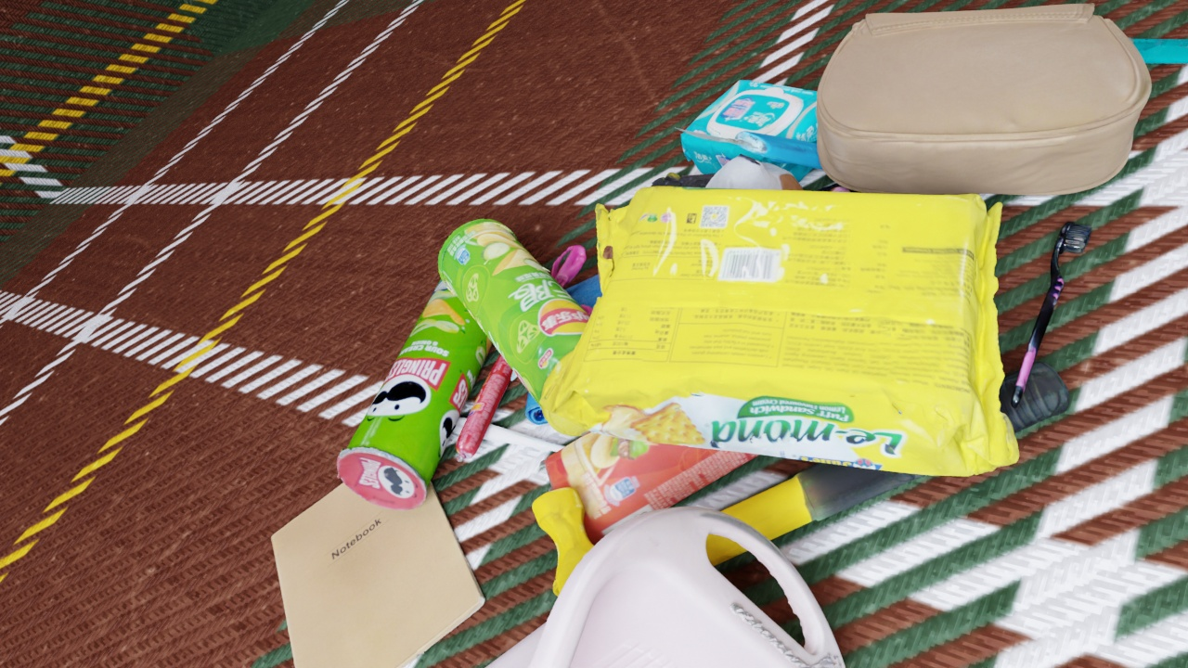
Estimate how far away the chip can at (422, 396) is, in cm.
71.0
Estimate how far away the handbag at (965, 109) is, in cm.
60.0
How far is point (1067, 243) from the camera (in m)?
0.49
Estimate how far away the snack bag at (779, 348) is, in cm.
47.9
